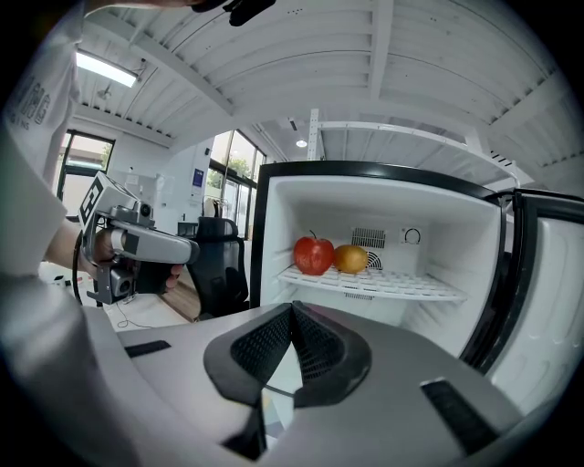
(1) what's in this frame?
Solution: A wide-angle view past dark gripper fingers into an open mini fridge with two pieces of fruit on its rack, with another hand-held gripper device off to the left.
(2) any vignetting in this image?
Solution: Yes, the corners go dark around the fisheye view.
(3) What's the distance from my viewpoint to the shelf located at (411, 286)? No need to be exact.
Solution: 0.20 m.
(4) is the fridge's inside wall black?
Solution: No, the inside of the fridge is white.
